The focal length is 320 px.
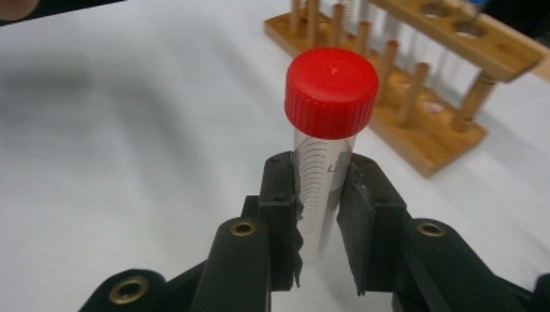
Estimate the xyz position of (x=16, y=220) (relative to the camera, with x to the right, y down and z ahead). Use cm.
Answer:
(-17.6, 4.4, 22.1)

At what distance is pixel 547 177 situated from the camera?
237 millimetres

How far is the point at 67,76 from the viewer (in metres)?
0.317

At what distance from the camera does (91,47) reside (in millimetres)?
346

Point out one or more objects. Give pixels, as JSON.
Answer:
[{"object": "red-capped tube", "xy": [326, 150]}]

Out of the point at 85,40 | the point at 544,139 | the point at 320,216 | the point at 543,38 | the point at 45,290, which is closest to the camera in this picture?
the point at 320,216

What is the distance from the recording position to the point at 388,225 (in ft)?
0.242

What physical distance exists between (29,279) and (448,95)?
0.357 meters

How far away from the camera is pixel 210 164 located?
0.249m

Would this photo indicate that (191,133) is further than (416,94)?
Yes

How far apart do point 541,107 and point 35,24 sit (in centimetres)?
54.0

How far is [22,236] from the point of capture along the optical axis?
21.4cm

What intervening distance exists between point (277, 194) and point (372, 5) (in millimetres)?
248

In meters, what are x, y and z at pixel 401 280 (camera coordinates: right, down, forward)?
(0.030, 0.030, 0.074)

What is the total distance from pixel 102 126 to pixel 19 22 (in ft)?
0.749

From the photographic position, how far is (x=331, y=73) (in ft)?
0.187

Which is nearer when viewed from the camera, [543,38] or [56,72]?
[56,72]

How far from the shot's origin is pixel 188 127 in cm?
27.3
